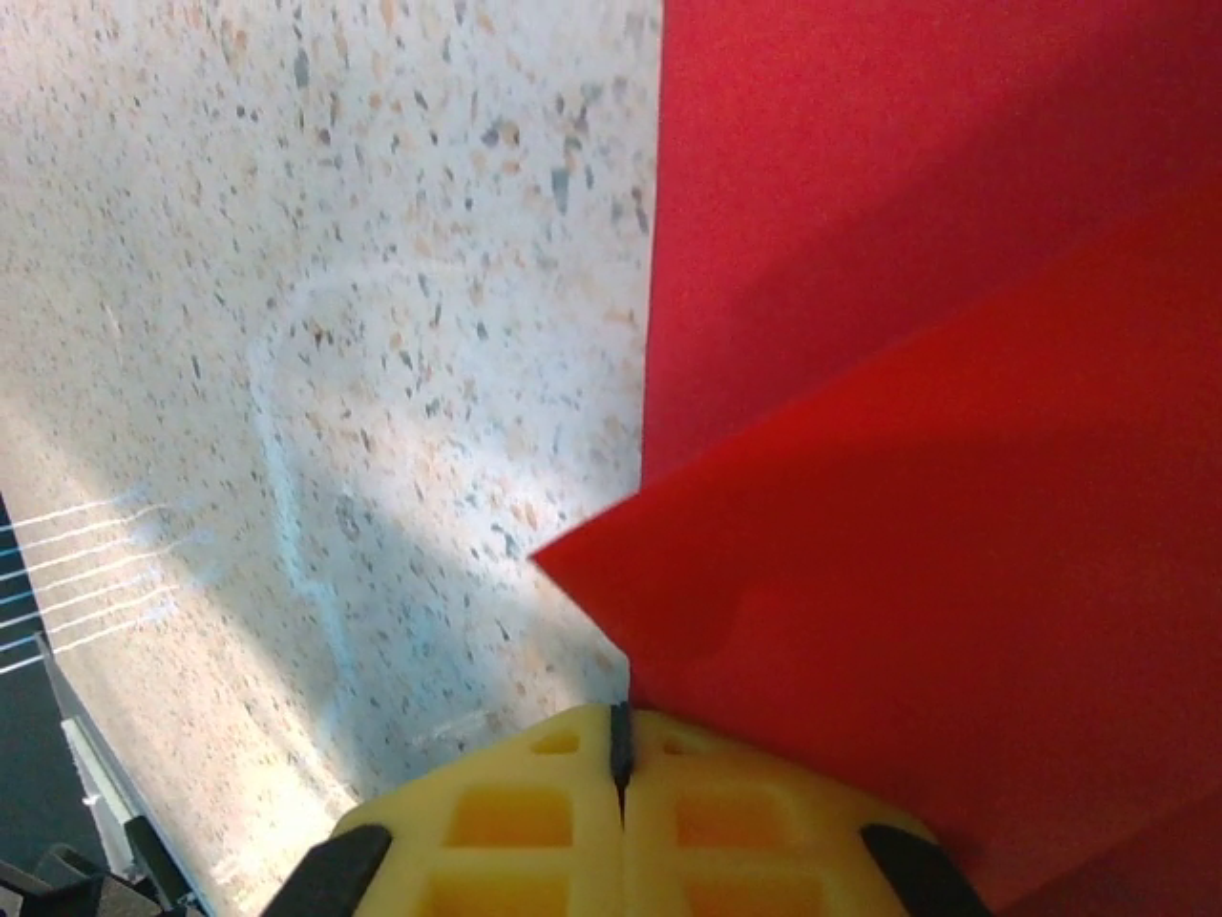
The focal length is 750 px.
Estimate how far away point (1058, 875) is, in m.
0.060
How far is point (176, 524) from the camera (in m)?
0.214
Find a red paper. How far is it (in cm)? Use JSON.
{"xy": [936, 587], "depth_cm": 6.0}
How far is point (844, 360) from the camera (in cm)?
6.1
